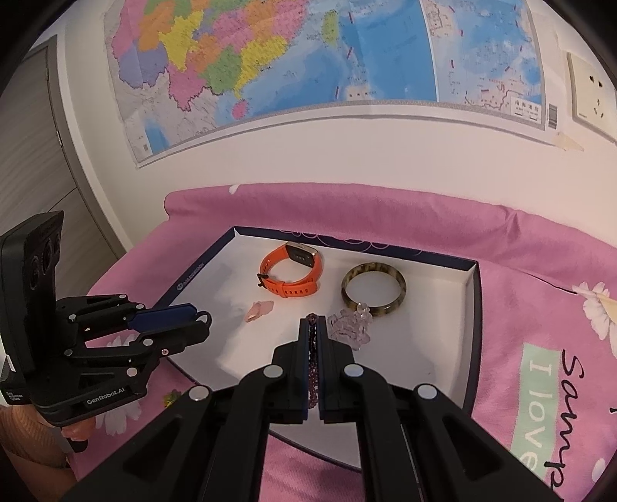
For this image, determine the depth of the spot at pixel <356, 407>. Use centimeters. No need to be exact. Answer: 6 cm
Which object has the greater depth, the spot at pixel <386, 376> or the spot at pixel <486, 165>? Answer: The spot at pixel <486, 165>
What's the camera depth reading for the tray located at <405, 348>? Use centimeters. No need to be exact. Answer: 17 cm
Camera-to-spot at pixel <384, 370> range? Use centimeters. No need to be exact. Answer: 16 cm
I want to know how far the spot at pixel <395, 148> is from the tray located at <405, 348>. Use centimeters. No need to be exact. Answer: 22 cm
